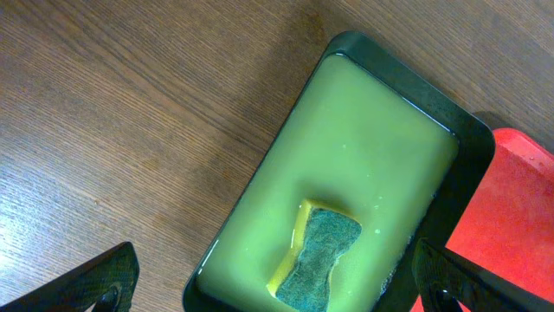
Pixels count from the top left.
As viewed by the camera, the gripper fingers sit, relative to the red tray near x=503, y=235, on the left.
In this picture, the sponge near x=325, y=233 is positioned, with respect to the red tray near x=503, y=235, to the left.
